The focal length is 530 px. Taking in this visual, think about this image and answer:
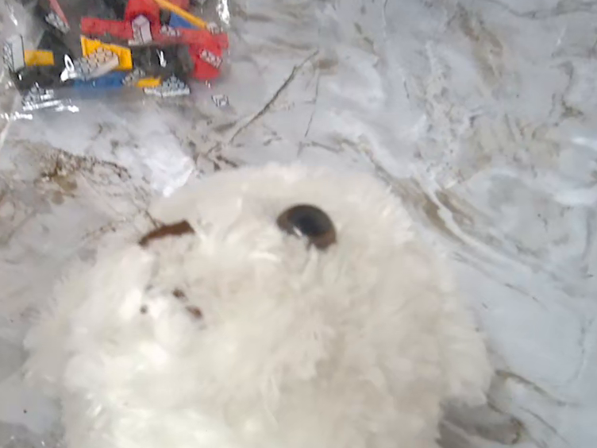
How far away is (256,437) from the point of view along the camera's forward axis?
0.11m

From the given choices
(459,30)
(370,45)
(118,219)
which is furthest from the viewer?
(459,30)

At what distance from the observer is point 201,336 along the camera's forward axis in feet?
0.37

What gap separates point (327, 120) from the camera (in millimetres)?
309

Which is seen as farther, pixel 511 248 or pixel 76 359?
pixel 511 248

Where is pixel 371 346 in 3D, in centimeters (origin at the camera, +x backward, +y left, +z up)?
(-12.9, -1.6, -2.8)

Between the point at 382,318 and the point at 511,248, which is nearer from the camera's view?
the point at 382,318

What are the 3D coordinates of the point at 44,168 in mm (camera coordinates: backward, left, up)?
(-248, 124, 26)

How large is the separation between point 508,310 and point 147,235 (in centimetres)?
18.6

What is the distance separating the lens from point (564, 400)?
241 millimetres

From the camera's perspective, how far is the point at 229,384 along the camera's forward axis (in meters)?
0.11

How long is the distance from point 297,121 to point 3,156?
0.15 metres

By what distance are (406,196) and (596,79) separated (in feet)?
0.54

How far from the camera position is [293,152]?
0.951 ft

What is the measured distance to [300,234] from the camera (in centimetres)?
13.4

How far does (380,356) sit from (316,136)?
0.18 m

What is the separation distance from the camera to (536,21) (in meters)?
0.40

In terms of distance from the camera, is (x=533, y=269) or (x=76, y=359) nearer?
(x=76, y=359)

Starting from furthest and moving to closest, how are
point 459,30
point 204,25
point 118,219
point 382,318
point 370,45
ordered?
point 459,30 → point 370,45 → point 204,25 → point 118,219 → point 382,318

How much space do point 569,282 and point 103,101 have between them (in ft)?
0.80

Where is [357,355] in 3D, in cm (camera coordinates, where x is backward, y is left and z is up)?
(-12.7, -1.3, -2.9)

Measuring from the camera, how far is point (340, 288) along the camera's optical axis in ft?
0.43

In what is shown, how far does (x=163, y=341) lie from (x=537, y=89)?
0.31 metres
